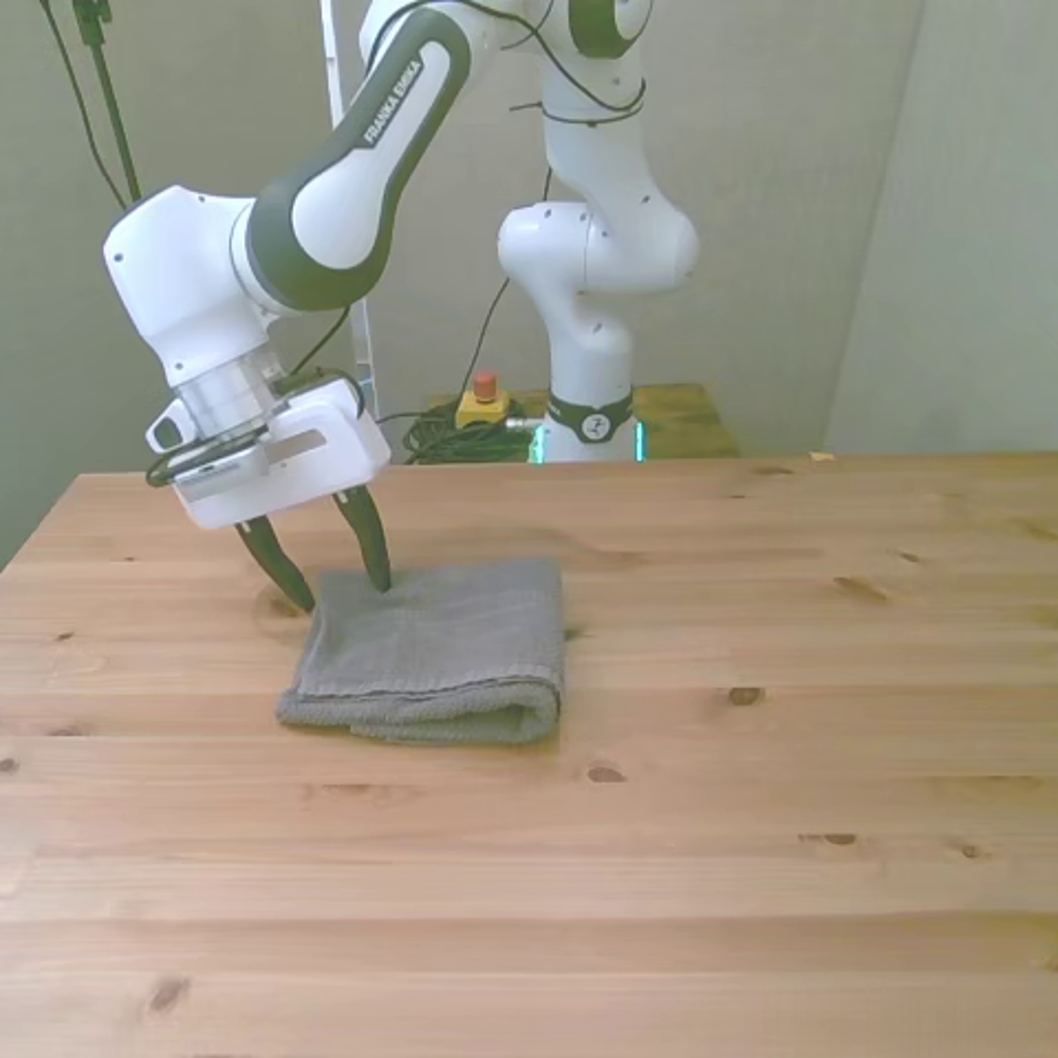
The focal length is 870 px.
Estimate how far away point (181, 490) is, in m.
0.743
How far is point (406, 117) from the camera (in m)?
0.628
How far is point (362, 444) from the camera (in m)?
0.663
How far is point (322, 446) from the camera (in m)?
0.670
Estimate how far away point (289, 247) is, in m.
0.584
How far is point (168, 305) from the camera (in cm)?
63.1
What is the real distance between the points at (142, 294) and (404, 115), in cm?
23.0
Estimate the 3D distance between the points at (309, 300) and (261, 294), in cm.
6.0
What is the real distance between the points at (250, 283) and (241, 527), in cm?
21.4
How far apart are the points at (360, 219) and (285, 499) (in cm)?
23.2
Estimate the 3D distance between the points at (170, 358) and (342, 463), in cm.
15.0
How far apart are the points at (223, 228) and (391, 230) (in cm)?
13.7
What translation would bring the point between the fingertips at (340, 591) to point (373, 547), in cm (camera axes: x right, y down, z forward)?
3.3, -4.0, -3.6
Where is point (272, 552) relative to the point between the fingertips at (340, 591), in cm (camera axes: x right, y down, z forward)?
-5.9, -3.5, -0.6
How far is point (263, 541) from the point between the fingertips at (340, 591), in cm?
8.0
